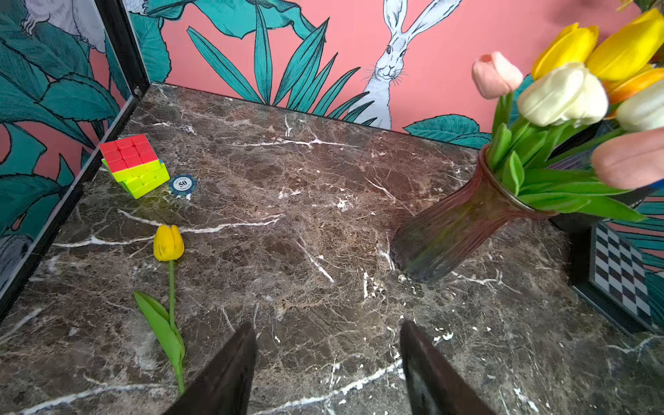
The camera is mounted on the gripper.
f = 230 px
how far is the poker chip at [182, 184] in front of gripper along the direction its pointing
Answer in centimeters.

29

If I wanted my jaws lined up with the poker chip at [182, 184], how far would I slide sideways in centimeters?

left by 23

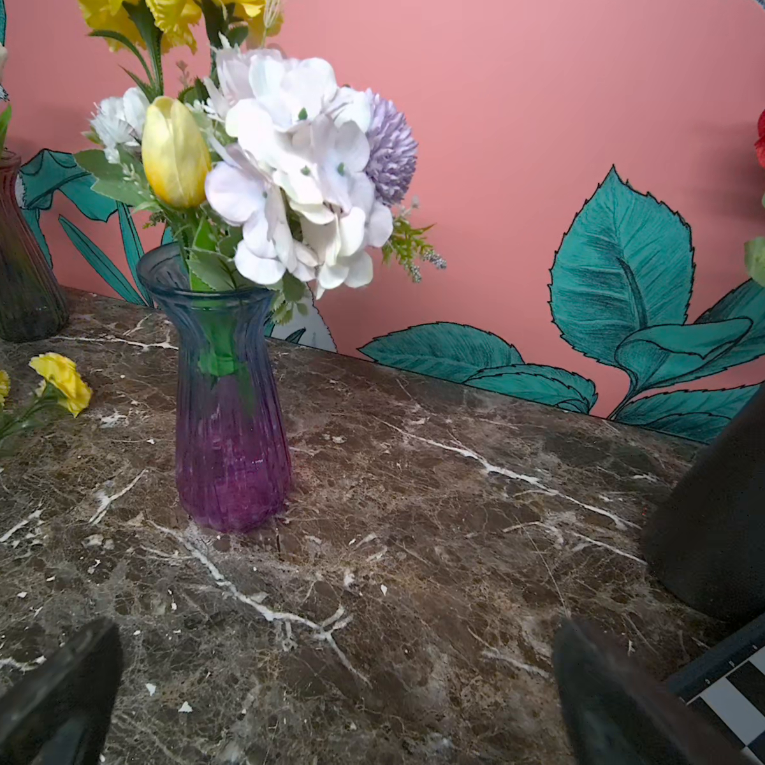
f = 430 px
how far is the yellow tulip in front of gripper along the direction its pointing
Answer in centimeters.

16

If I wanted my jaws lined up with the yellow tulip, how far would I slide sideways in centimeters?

left by 8

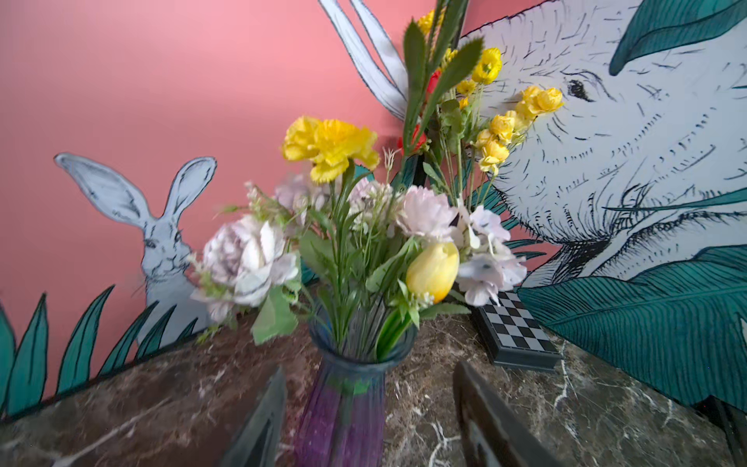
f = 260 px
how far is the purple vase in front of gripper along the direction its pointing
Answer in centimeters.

9

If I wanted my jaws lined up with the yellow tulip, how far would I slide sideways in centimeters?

right by 5

